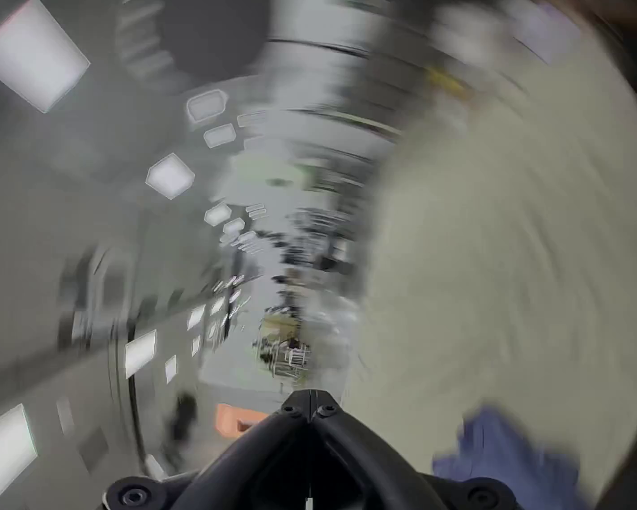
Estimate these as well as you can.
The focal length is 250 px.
- When you look at this picture and think about how far things are from the camera, which would you say is nearer, the point at (367, 397) or the point at (287, 371)?
- The point at (367, 397), it seems.
- please estimate depth for the point at (514, 260)
- 355 mm from the camera.
- Tell me how far it is between the point at (287, 371) and the point at (473, 420).
- roughly 7005 mm
- nearer the camera? the point at (405, 413) or the point at (473, 420)
- The point at (473, 420) is the nearer one.
- Looking at this photo, what's the depth of the point at (473, 466)?
- The depth is 313 mm.
- Judge whether the point at (449, 378) lies more than 400 mm away from the camera. True or false?
- True
